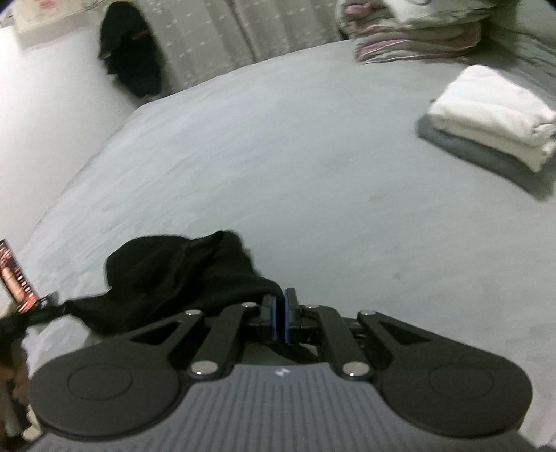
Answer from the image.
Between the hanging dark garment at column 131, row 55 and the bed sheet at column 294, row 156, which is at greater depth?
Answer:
hanging dark garment
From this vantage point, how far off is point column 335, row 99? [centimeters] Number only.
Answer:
51.2
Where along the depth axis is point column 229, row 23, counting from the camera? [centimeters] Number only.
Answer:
177.5
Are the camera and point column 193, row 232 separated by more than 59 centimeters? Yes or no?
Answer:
no
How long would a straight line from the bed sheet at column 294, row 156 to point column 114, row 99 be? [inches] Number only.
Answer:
100.0
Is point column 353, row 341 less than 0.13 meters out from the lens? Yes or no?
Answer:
yes
